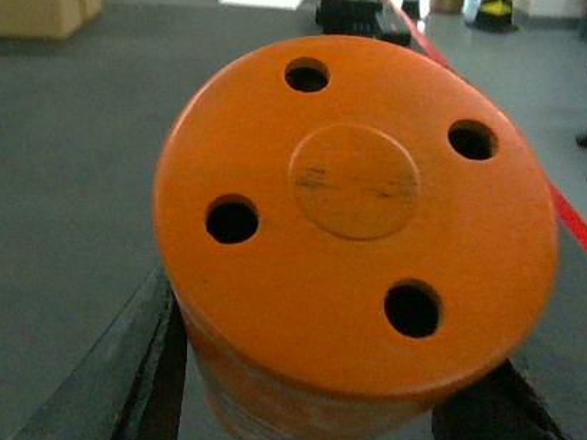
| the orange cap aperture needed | 0.046 meters. |
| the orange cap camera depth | 0.065 meters. |
